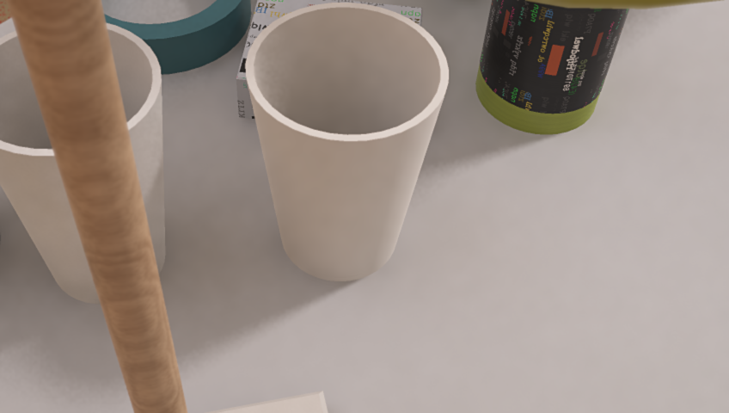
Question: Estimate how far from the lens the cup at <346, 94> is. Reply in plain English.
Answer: The depth of the cup at <346, 94> is 389 millimeters.

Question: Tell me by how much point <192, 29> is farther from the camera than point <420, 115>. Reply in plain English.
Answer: The range offset of point <192, 29> beyond point <420, 115> is 139 millimeters.

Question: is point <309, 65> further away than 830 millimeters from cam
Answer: No.

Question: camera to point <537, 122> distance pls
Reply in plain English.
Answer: The range from the camera to point <537, 122> is 456 millimeters.

